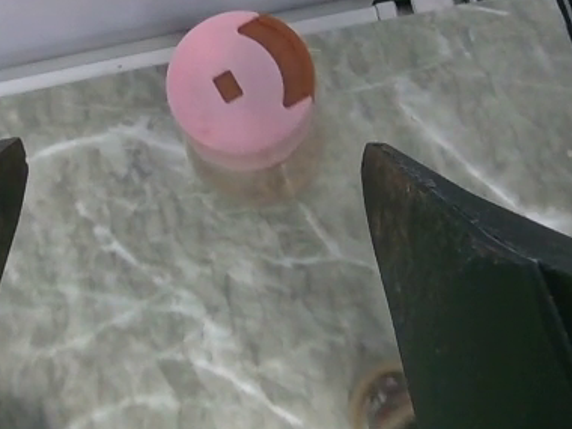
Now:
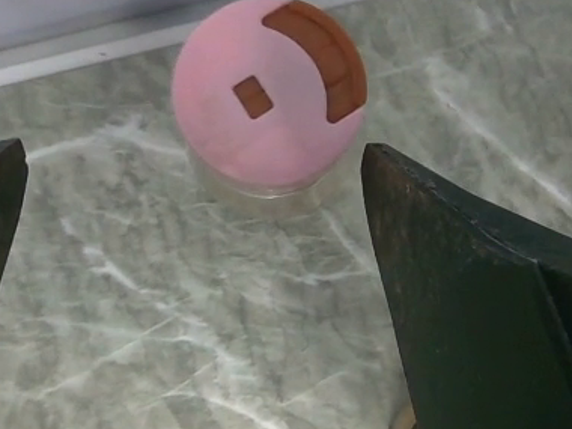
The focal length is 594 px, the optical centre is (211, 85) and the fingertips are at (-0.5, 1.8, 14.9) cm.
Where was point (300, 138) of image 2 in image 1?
[262, 118]
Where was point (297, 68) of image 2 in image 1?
[262, 65]
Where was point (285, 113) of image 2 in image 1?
[251, 99]
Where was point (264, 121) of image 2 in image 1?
[235, 105]
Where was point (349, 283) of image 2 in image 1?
[321, 267]
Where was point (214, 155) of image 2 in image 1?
[197, 131]
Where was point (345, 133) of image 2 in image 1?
[296, 116]
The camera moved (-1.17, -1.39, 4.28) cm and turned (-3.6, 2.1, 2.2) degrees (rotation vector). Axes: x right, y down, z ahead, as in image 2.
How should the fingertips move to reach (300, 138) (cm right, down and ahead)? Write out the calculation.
Same point in image 1: (262, 118)
Lens distortion: small
Without the rotation = (262, 118) rotated by (3.6, -2.1, -2.2) degrees = (241, 79)
Disparity in x = 241 - 300 = -59 px
Pixels from centre = 241 - 211 = 30 px
Depth = (focal length · move right - pixels from centre · move ahead) / disparity = (594 · (-1.17) - 30 · 4.28) / (-59) = (-694.98 - 128.4) / (-59) = -823.38 / (-59) = 14.0 cm
Right of the camera = (x - centre x) · depth / focal length = (300 - 211) · 14.0 / 594 = 2.1 cm
Down from the camera = (y - centre y) · depth / focal length = (138 - 85) · 14.0 / 594 = 1.2 cm
From the fingertips = (right, down, depth) - fingertips = (2.1, 1.2, 14.0) - (-0.5, 1.8, 14.9) = (2.6, -0.6, -0.9) cm
Between the fingers? maybe
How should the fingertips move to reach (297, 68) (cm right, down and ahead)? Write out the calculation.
Same point in image 1: (262, 65)
Lens distortion: small
Without the rotation = (262, 65) rotated by (3.6, -2.1, -2.2) degrees = (239, 26)
Disparity in x = 239 - 297 = -58 px
Pixels from centre = 239 - 211 = 28 px
Depth = (focal length · move right - pixels from centre · move ahead) / disparity = (594 · (-1.17) - 28 · 4.28) / (-58) = (-694.98 - 119.84) / (-58) = -814.82 / (-58) = 14.0 cm
Right of the camera = (x - centre x) · depth / focal length = (297 - 211) · 14.0 / 594 = 2.0 cm
Down from the camera = (y - centre y) · depth / focal length = (68 - 85) · 14.0 / 594 = -0.4 cm
From the fingertips = (right, down, depth) - fingertips = (2.0, -0.4, 14.0) - (-0.5, 1.8, 14.9) = (2.5, -2.2, -0.9) cm
Between the fingers? no
